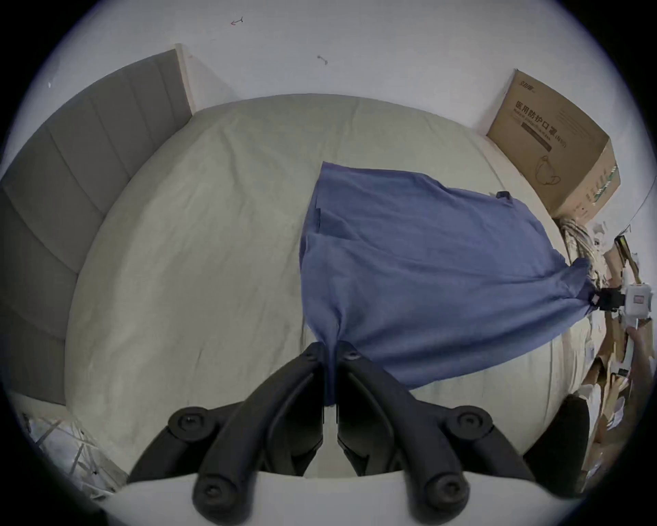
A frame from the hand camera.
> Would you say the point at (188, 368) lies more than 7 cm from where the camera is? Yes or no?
Yes.
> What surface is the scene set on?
A bed with a pale sheet
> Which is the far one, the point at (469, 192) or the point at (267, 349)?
The point at (469, 192).
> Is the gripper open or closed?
Closed, pinching the fabric
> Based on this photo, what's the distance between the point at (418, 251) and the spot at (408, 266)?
3.3 cm.
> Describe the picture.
A black gripper holds one edge of a blue cloth over a bed with a pale sheet and a grey headboard, while another gripper holds the cloth at the right and a cardboard box stands near the wall.
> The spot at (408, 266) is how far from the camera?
22.6 cm.
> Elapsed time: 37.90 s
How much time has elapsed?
37.90 s
